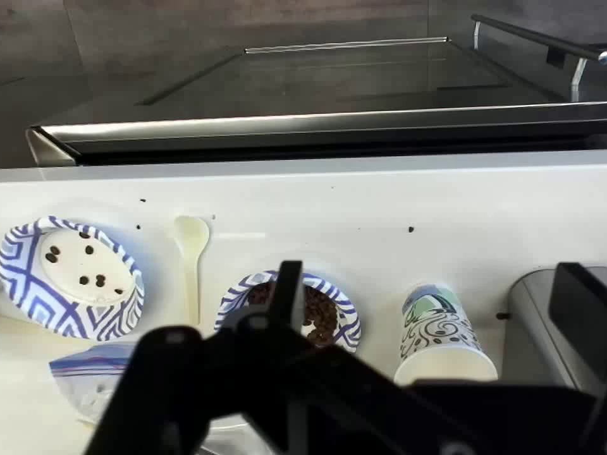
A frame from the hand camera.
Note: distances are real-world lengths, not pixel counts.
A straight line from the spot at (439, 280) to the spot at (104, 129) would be 376 mm long.
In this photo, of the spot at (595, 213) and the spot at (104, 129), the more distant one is the spot at (104, 129).
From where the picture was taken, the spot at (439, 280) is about 475 mm away.
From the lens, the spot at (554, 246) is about 440 mm away.
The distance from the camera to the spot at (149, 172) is 476 mm.
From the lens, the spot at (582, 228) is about 428 mm away.
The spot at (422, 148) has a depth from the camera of 472 mm.
